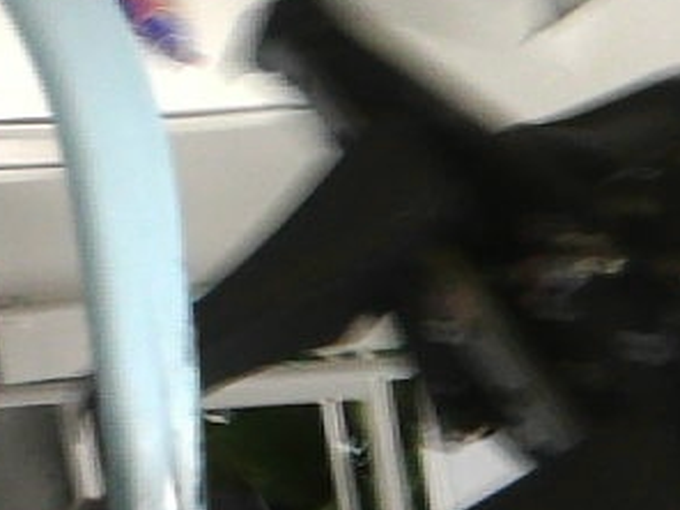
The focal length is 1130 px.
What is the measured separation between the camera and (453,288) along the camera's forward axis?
0.21 m

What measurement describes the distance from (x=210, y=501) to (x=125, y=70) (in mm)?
42

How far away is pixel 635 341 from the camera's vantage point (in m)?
0.20

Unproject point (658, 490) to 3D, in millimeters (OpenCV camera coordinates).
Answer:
(51, 38, 193)

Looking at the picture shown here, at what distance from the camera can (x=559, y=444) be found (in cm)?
20.7

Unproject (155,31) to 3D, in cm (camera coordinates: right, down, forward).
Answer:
(-12.2, -15.0, 74.5)

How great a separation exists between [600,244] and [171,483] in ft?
0.41

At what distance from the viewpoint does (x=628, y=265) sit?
7.97 inches

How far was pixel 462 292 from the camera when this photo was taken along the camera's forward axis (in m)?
0.21

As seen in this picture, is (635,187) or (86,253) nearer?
(86,253)

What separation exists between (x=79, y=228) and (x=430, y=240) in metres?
0.12

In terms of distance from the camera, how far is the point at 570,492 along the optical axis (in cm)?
19.1

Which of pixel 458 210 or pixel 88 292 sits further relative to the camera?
pixel 458 210

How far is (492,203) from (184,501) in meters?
0.13

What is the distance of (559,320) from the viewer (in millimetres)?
209

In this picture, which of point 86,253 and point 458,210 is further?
point 458,210

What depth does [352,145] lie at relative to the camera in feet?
0.68
